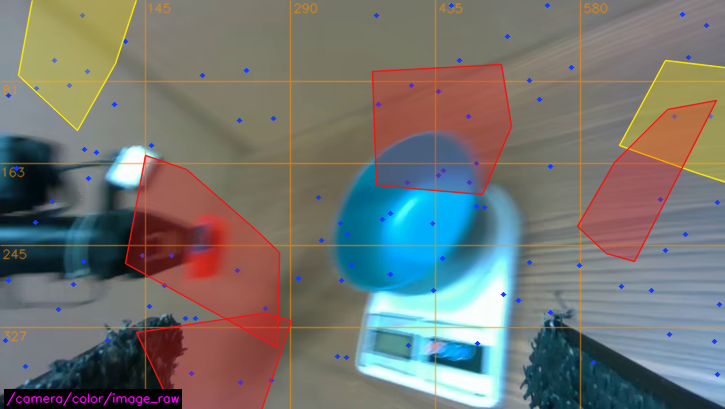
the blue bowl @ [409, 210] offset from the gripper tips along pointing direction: 31 cm
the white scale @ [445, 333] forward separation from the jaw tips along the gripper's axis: 19 cm
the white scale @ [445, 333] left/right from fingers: right by 8 cm
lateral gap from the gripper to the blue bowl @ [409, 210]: right by 6 cm
